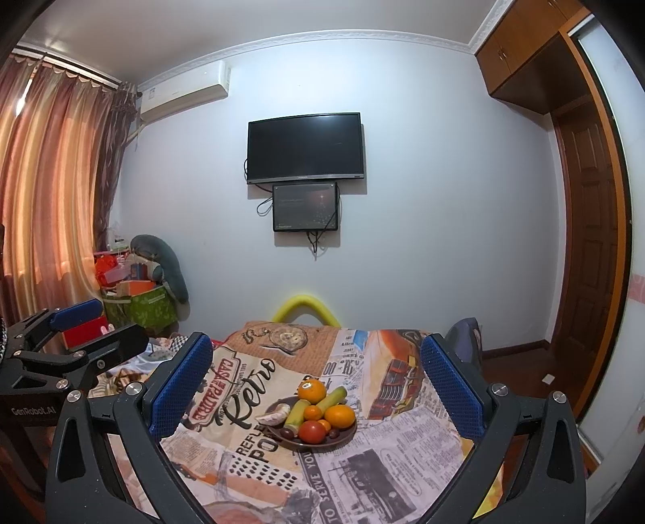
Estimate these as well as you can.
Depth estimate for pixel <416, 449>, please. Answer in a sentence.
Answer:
From the look of it, pixel <416, 449> is 0.36 metres from the camera.
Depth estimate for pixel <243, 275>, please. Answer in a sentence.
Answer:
From the look of it, pixel <243, 275> is 1.64 metres from the camera.
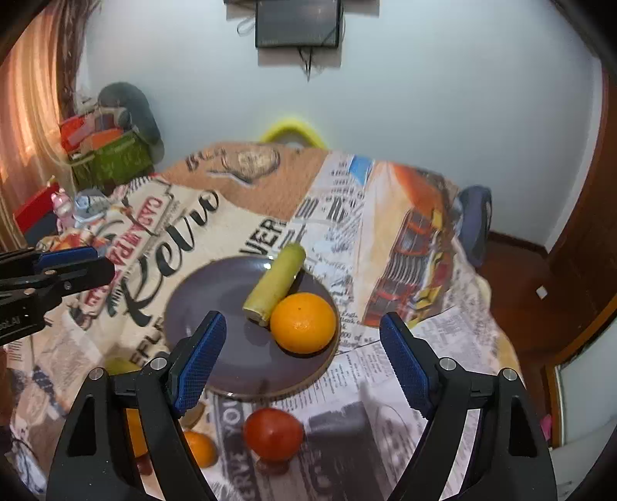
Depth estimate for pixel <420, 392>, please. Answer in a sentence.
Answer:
From the look of it, pixel <420, 392> is 0.06 metres from the camera.
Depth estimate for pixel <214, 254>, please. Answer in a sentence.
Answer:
From the look of it, pixel <214, 254> is 0.34 metres from the camera.
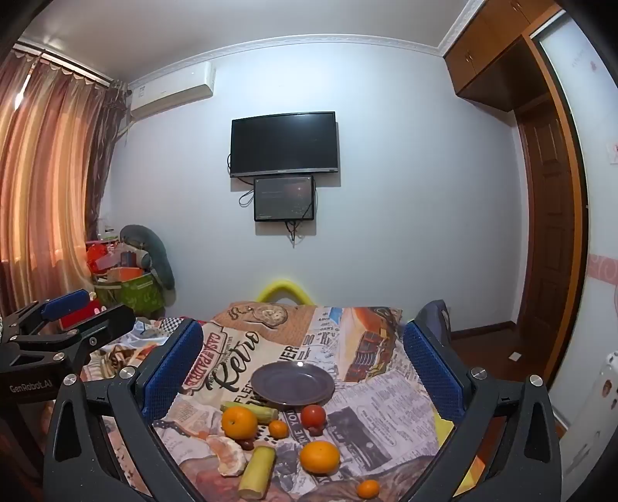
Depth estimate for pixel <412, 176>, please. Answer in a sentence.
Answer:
From the look of it, pixel <412, 176> is 1.48 metres from the camera.
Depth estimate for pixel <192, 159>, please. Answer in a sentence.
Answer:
From the look of it, pixel <192, 159> is 1.58 metres from the camera.
